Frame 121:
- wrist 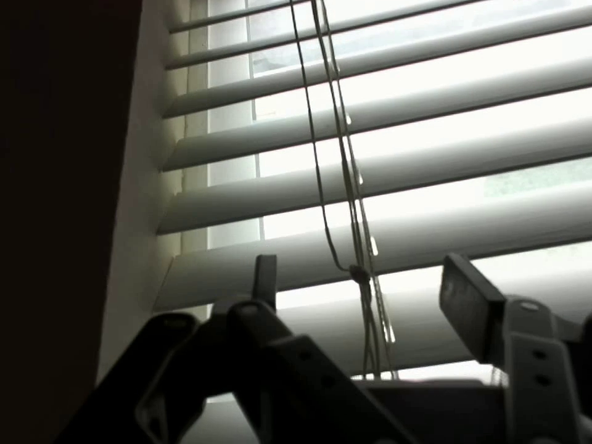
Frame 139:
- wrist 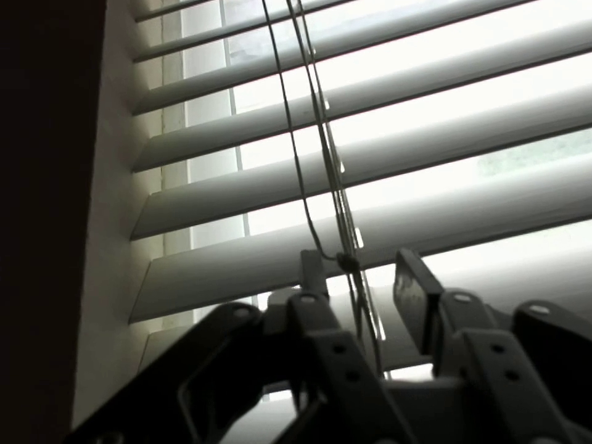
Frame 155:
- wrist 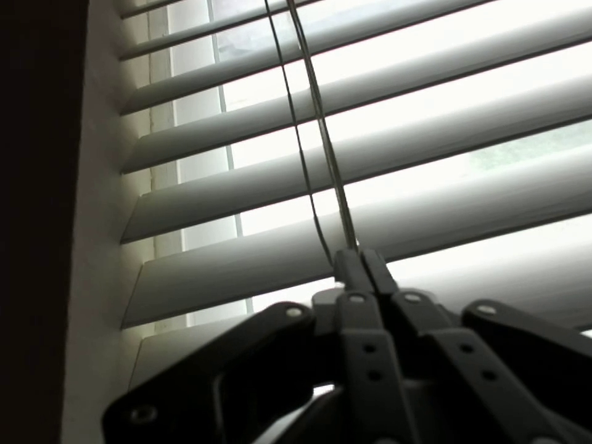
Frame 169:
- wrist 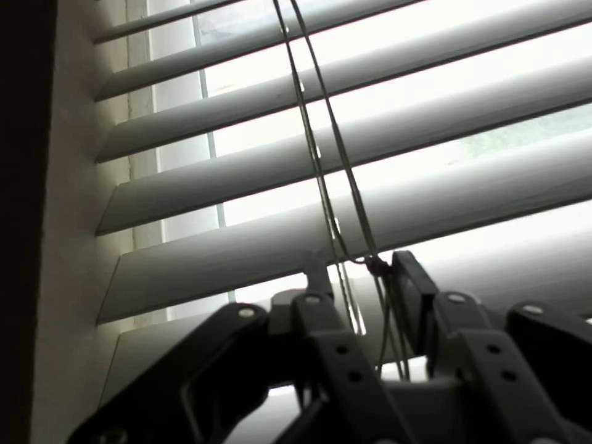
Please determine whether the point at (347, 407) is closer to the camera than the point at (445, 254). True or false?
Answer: True.
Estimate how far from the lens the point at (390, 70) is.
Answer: The camera is 23.2 cm from the point at (390, 70).
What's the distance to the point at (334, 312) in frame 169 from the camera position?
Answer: The depth is 12.1 cm.
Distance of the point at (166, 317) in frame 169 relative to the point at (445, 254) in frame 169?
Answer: 12.9 cm or so.
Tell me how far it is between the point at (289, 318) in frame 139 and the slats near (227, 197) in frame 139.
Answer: The distance is about 12.9 cm.
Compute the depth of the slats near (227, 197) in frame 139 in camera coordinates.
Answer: 24.1 cm, roughly.
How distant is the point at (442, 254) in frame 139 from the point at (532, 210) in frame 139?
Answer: Estimated: 4.3 cm.
